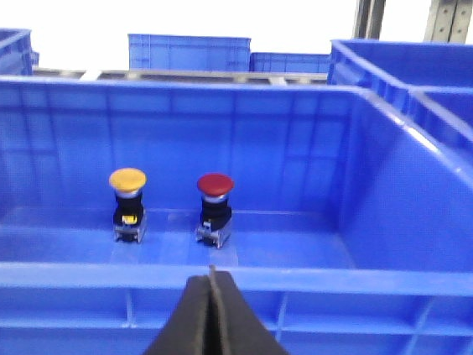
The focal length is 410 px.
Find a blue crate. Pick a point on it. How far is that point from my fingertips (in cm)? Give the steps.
Where the fingertips would meet: pixel (212, 305), depth ≈ 11.7 cm
Blue crate: pixel (157, 52), depth ≈ 144.4 cm
Ahead = object depth - fingertip depth = 144.4 - 11.7 = 132.7 cm
Right of the fingertips ≈ -15.9 cm
Down from the fingertips ≈ -51.7 cm
Straight-line distance = √(ahead² + right² + down²) = √(132.7² + (-15.9)² + (-51.7)²) = 143.3 cm
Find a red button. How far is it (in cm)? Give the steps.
Position in the image: (215, 185)
Edges: (198, 185), (233, 185)
Apparent span = 233 - 198 = 35 px
True span ≈ 3.7 cm
Depth = focal length · true span / apparent span = 410 · 3.7 / 35 = 43.3 cm
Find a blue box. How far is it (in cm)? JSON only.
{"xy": [263, 62], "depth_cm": 155.1}
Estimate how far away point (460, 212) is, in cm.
27.6
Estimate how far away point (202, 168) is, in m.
0.49
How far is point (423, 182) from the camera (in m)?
0.32
